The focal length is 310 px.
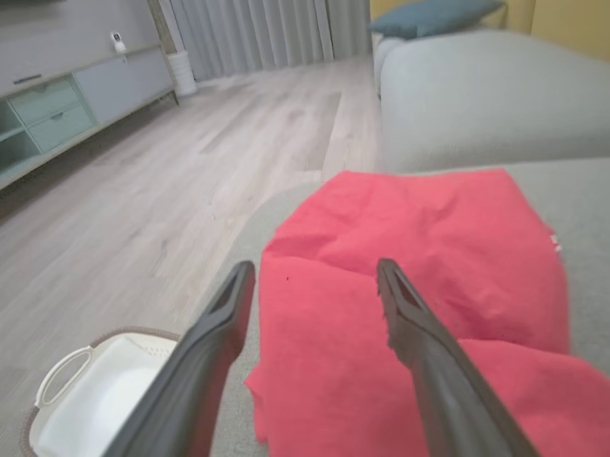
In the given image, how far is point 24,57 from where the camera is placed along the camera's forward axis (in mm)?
1853

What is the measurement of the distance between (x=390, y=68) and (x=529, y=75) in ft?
1.941

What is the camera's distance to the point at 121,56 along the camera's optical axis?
216.7 centimetres

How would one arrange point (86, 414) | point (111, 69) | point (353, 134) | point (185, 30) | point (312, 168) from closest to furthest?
point (86, 414)
point (312, 168)
point (353, 134)
point (111, 69)
point (185, 30)

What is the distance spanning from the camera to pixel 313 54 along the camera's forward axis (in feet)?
11.045

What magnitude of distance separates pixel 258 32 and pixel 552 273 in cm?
387.0

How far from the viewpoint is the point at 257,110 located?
7.270 feet

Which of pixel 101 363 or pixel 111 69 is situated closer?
pixel 101 363

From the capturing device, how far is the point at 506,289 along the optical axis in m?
0.157

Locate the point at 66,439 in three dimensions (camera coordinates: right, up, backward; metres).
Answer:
(-0.387, -0.342, -0.476)

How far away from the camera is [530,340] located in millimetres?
146

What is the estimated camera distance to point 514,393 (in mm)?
129

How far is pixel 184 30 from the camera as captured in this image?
3452 mm

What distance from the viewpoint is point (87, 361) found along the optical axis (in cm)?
55.6

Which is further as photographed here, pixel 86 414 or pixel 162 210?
pixel 162 210

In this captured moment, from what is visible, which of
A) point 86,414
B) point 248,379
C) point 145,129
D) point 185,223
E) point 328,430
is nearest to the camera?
point 328,430

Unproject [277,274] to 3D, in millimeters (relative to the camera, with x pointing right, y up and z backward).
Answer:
(-17, -29, -195)

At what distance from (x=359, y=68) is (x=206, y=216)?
227.0cm

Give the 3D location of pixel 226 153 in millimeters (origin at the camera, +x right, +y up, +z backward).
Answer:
(-407, 388, -1643)

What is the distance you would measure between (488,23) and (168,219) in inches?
71.42

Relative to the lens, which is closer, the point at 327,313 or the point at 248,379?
the point at 327,313

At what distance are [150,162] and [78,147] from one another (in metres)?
0.967

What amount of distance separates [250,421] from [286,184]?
1.100 meters
